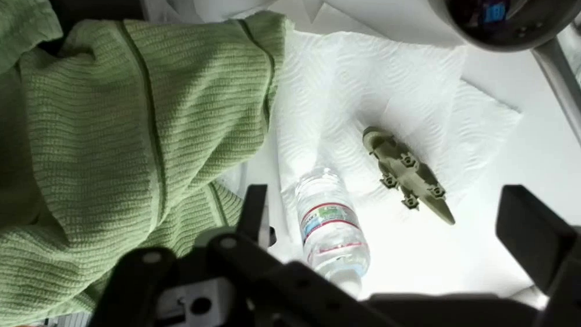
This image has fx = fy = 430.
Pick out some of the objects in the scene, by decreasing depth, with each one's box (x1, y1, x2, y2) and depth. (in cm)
- white paper towel: [272, 4, 520, 297], 48.3 cm
- clear plastic water bottle: [296, 168, 370, 297], 38.7 cm

